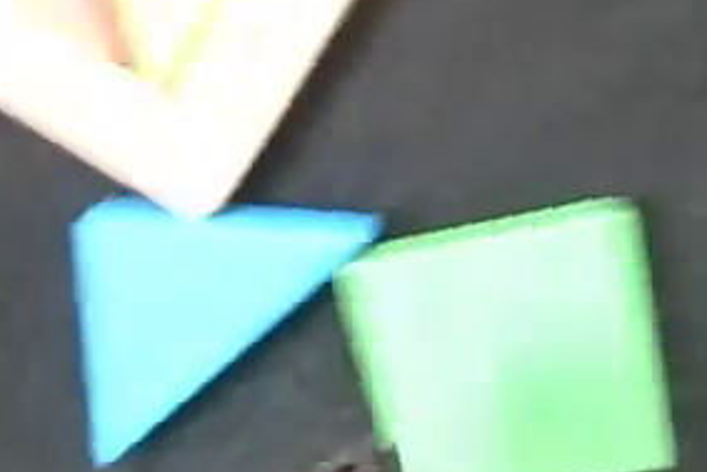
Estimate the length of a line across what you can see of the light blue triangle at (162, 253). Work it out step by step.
Physical size ≈ 2.4 cm
Edges: (115, 198), (247, 352)
Size in pixels = √((247 − 115)² + (352 − 198)²) = 203 px
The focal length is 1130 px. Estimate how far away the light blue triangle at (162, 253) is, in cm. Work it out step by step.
Distance = focal length × physical size ÷ size in pixels = 1130 × 2.4 ÷ 203 = 13.4 cm
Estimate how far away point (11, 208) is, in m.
0.139
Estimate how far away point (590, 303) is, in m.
0.138
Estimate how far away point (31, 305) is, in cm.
14.4
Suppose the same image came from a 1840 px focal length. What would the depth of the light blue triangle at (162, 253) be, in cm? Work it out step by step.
Distance = focal length × physical size ÷ size in pixels = 1840 × 2.4 ÷ 203 = 21.8 cm
